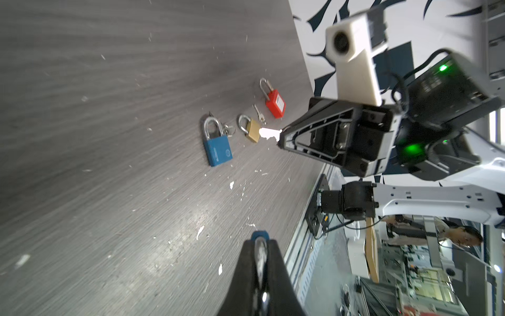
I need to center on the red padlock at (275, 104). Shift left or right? Right.
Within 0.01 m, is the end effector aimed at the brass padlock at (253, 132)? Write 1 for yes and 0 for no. 0
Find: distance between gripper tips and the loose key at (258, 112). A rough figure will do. 0.29 m.
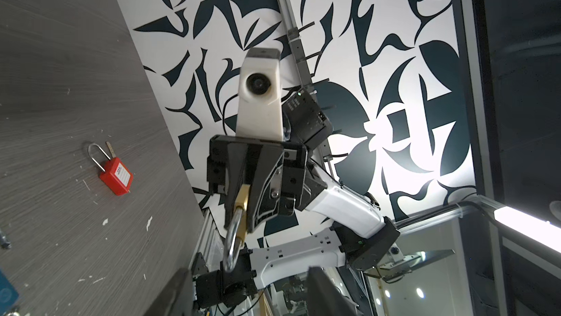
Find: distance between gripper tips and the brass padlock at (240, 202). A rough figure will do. 0.07 m.
